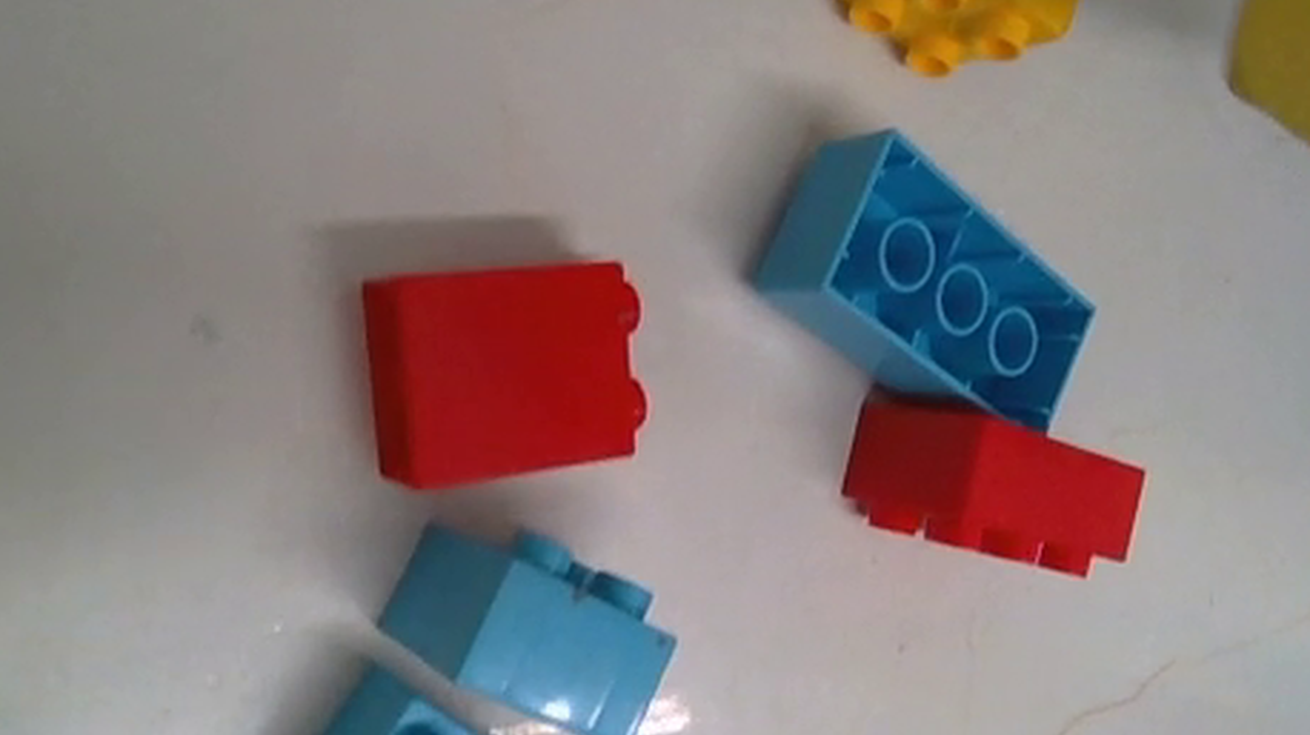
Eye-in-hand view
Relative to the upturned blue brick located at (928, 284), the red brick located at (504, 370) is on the left in the image.
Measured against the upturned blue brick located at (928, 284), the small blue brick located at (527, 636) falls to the left in the image.
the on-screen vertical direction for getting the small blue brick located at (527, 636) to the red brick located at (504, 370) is up
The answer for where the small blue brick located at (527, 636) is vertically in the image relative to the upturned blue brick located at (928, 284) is down.
